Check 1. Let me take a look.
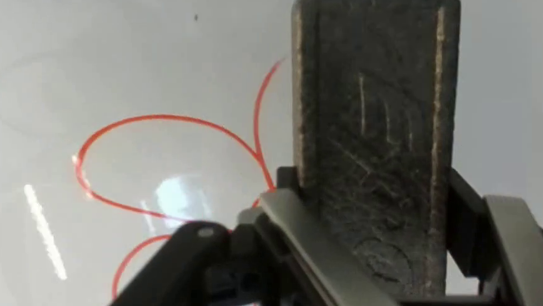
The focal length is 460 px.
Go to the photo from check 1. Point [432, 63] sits 13 cm from the camera.
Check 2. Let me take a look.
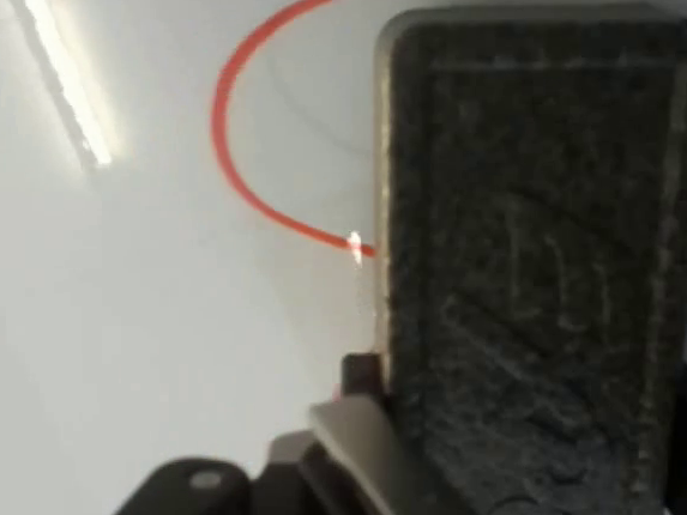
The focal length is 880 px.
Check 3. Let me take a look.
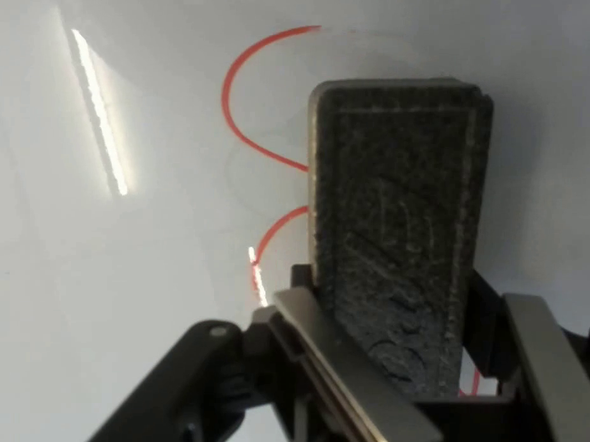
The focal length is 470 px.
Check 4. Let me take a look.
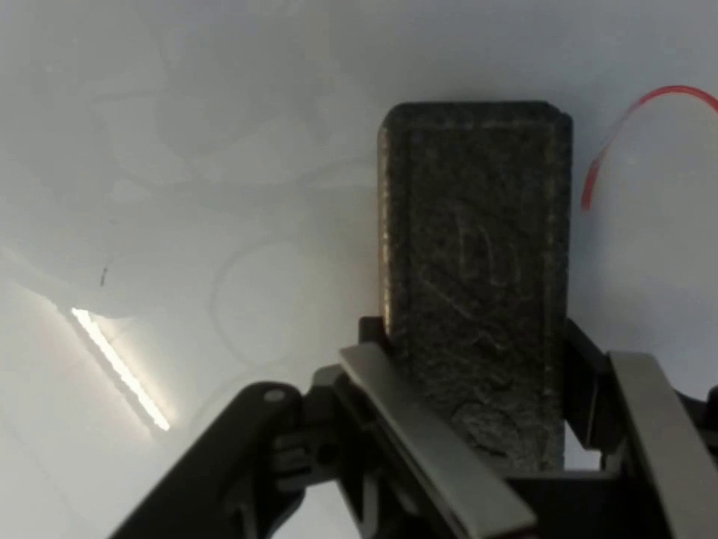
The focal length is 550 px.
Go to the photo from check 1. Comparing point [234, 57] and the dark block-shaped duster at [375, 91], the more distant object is point [234, 57].
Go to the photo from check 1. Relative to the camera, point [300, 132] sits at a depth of 14 cm.
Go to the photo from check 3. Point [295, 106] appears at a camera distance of 19 cm.
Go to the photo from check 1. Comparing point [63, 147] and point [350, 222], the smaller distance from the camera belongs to point [350, 222].
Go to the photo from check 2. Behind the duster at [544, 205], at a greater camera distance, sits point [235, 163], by 5 cm.
